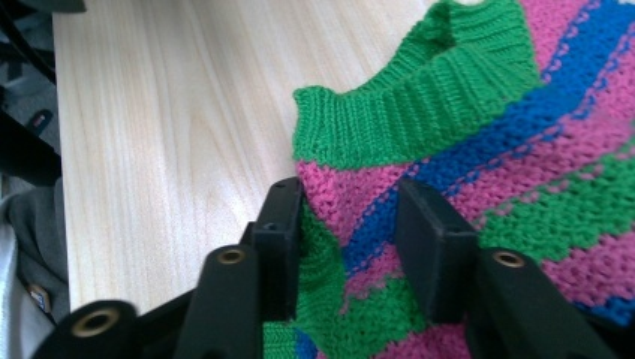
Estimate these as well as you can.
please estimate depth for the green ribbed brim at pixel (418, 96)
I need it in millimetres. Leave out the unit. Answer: 93
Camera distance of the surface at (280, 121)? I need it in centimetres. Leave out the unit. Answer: 14.4
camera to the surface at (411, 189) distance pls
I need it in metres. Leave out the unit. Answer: 0.086
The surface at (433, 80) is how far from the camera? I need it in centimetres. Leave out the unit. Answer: 9.0
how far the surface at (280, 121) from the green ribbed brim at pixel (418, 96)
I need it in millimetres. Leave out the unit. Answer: 68
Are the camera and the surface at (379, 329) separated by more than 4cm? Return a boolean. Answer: True
